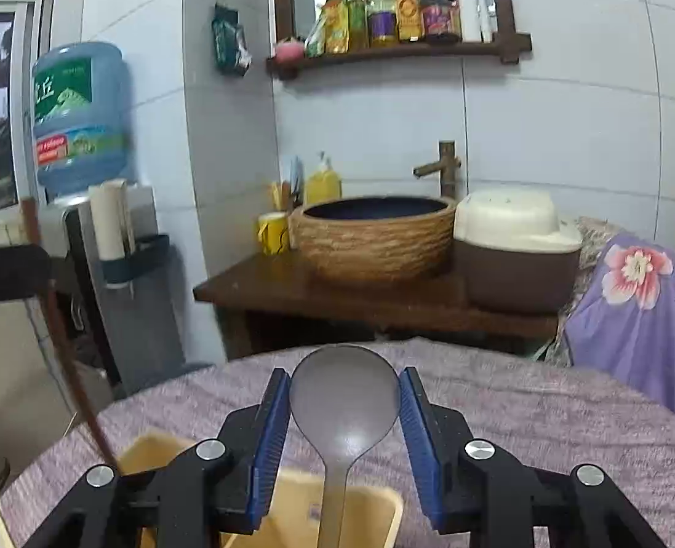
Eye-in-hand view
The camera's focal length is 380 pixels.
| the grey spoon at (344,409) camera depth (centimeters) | 11.1 |
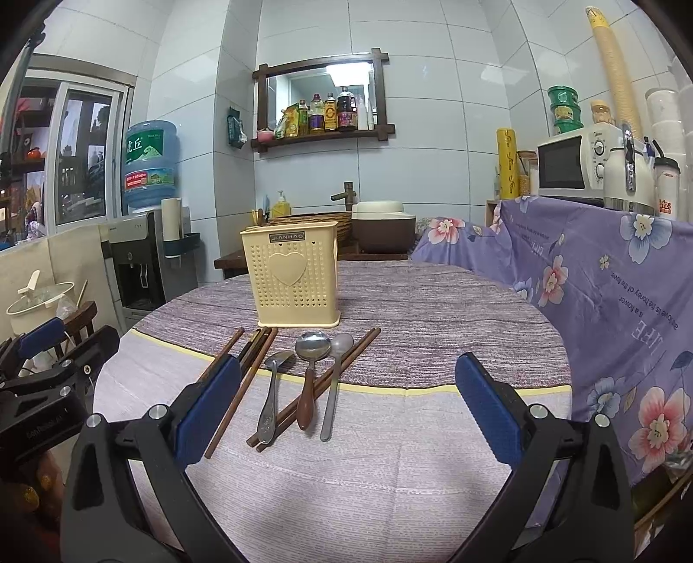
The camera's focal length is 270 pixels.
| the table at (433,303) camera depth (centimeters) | 46.2 |
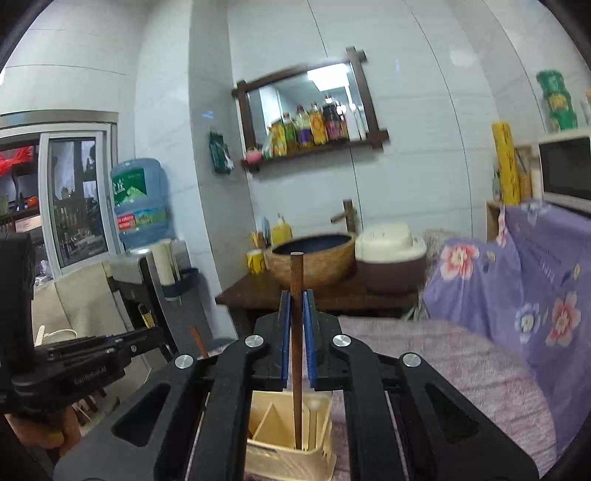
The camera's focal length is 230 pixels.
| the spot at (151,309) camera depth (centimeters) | 77.7 |
